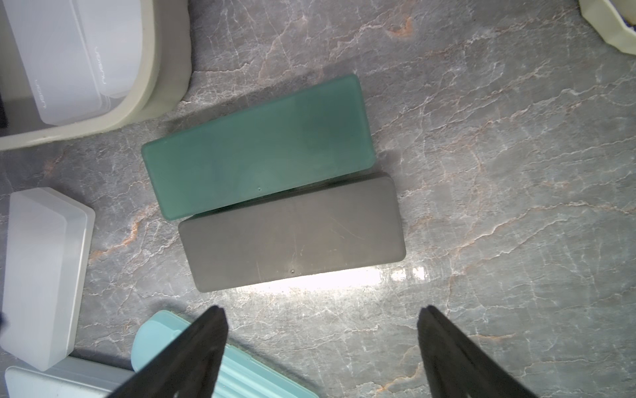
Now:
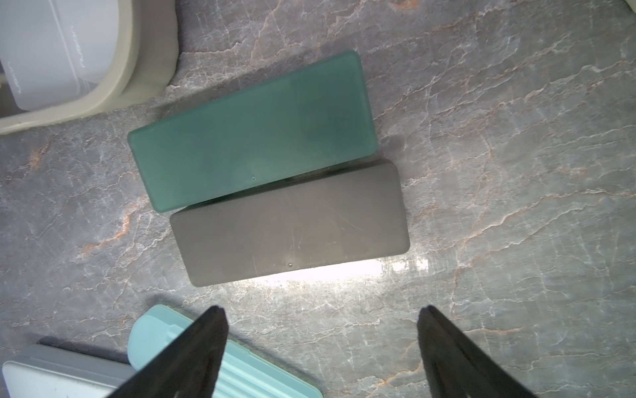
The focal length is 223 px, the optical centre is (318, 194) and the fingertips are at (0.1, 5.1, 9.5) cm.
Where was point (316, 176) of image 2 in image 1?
[318, 187]
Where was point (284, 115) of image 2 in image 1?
[288, 131]
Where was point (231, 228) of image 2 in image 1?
[236, 236]
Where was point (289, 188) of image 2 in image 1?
[292, 199]
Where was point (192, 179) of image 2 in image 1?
[201, 189]
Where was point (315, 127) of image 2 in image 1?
[316, 142]
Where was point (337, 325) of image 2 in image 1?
[337, 331]
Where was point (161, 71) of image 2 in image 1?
[176, 89]
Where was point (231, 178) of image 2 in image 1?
[237, 188]
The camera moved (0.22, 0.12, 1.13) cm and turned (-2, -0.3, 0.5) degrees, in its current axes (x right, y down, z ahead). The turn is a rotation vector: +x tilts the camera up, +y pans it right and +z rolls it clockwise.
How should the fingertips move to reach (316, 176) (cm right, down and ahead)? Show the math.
Same point in image 1: (318, 187)
Lens distortion: small
Without the rotation = (318, 187) rotated by (2, 0.3, -0.5) degrees = (319, 179)
Parallax in x = 319 - 316 = 3 px, too small to triangulate
Estimated depth ~ 17.5 cm
Right of the camera = (x - centre x) * depth / focal length = (316 - 318) * 17.5 / 223 = -0.2 cm
Down from the camera = (y - centre y) * depth / focal length = (176 - 194) * 17.5 / 223 = -1.4 cm
Offset = (right, down, depth) - fingertips = (-0.2, -1.4, 17.5) - (0.1, 5.1, 9.5) = (-0.3, -6.5, 8.0) cm
Between the fingers? no
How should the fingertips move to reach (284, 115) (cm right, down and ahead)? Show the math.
Same point in image 1: (288, 131)
Lens distortion: small
Without the rotation = (288, 131) rotated by (2, 0.3, -0.5) degrees = (288, 123)
Parallax in y = 123 - 115 = 8 px, too small to triangulate
Estimated depth ~ 15.9 cm
Right of the camera ~ -2.4 cm
Down from the camera ~ -5.3 cm
Offset = (right, down, depth) - fingertips = (-2.4, -5.3, 15.9) - (0.1, 5.1, 9.5) = (-2.5, -10.4, 6.4) cm
Between the fingers? no
